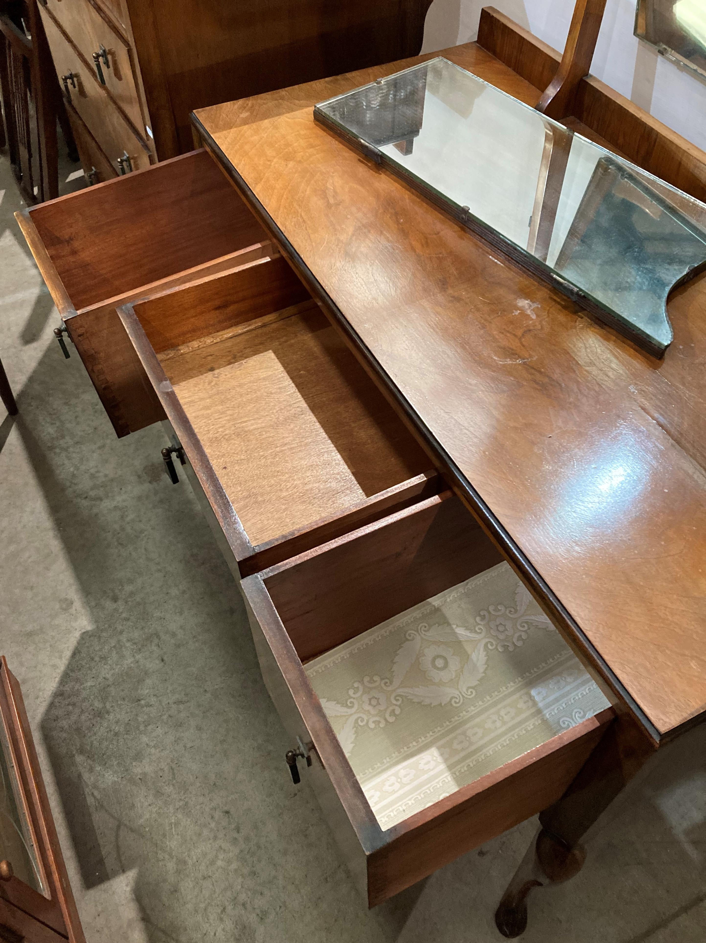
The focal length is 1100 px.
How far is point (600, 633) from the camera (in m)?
0.961
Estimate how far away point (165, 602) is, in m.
1.622
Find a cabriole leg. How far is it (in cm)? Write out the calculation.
Position in the image: (573, 820)
Edge pixels: (499, 930), (635, 724)
Size in pixels = sqrt((635 - 499)^2 + (930 - 724)^2) = 247 px
Real size ≈ 24.6 cm
Depth = focal length * real size / size in pixels = 1100 * 24.6 / 247 = 109.6 cm
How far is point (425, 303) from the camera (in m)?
1.205
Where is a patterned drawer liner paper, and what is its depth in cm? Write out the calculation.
Position in the image: (449, 693)
Edge pixels: (342, 744), (563, 639)
Size in pixels = sqrt((563 - 342)^2 + (744 - 639)^2) = 245 px
Real size ≈ 28.7 cm
Depth = focal length * real size / size in pixels = 1100 * 28.7 / 245 = 128.9 cm
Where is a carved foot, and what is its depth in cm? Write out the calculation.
Position in the image: (536, 875)
Edge pixels: (497, 928), (564, 845)
Size in pixels = sqrt((564 - 497)^2 + (928 - 845)^2) = 107 px
Real size ≈ 11.4 cm
Depth = focal length * real size / size in pixels = 1100 * 11.4 / 107 = 117.2 cm
